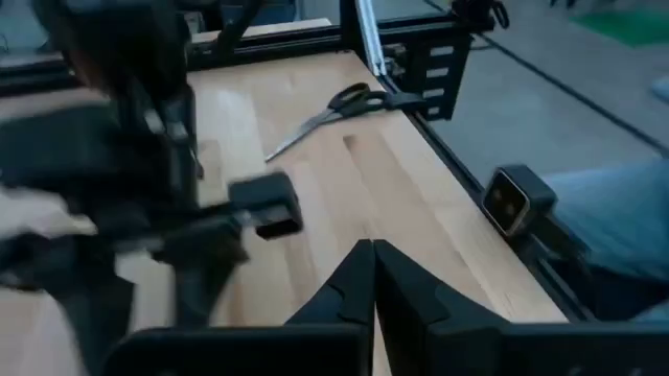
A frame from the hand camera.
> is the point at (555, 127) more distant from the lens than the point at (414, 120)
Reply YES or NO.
YES
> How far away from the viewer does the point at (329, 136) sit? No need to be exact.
40 centimetres
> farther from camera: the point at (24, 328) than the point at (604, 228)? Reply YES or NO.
NO
